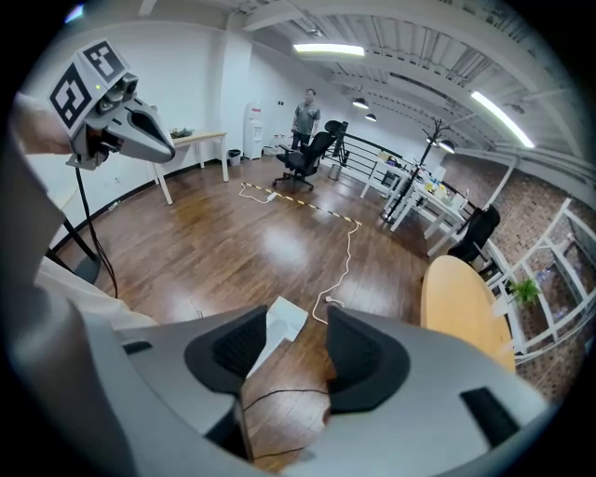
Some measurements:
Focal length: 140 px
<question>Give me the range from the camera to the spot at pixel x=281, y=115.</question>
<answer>2.969 metres.</answer>
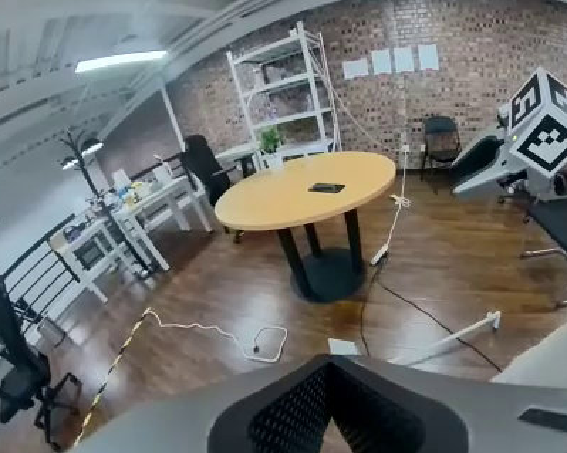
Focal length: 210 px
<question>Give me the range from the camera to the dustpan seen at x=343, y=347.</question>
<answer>0.828 metres.</answer>
